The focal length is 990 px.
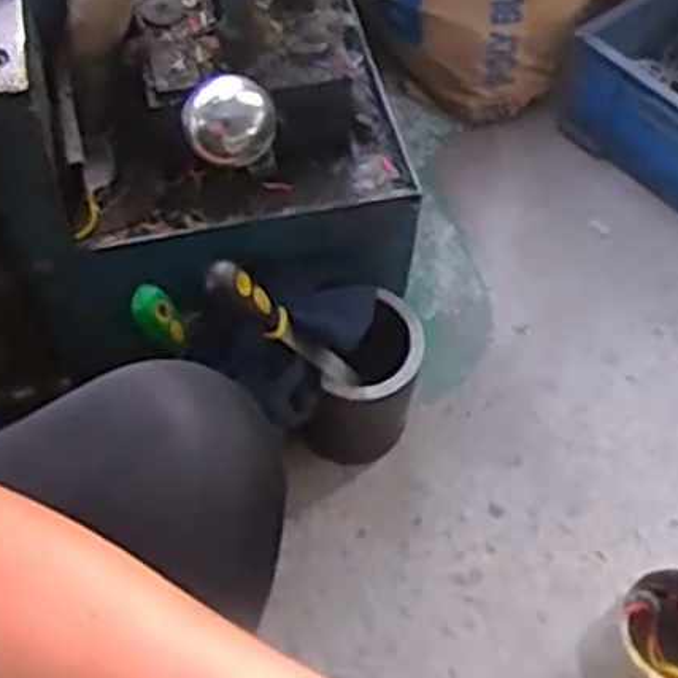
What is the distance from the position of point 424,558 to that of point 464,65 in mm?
550

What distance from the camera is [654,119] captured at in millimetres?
1047

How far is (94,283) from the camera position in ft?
2.49

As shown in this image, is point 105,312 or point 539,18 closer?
point 105,312

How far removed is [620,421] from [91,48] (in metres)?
0.60

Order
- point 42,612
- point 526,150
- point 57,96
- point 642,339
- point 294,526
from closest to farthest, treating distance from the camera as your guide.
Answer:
point 42,612, point 57,96, point 294,526, point 642,339, point 526,150

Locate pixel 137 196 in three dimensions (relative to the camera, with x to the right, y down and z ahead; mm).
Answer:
(-159, -113, 772)

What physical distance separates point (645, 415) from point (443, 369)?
19.9 cm

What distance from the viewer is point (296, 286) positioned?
82.7 cm

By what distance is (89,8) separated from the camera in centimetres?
71.7

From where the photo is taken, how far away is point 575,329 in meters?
1.03

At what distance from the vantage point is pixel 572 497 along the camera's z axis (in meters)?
0.95

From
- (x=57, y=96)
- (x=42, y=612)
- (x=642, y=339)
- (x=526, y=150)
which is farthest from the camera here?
(x=526, y=150)

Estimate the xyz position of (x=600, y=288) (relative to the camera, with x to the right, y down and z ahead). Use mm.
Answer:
(277, -55, 1055)

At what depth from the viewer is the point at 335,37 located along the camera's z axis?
2.528ft

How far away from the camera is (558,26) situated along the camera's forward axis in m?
1.10

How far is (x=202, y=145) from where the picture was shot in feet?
1.01

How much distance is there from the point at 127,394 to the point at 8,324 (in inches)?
15.41

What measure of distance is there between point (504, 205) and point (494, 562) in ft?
1.28

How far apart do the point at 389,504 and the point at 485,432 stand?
117 millimetres

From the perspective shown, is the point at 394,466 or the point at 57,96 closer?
the point at 57,96

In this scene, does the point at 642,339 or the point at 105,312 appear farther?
the point at 642,339

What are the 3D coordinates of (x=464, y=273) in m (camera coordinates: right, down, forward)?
(0.134, -0.070, 1.059)
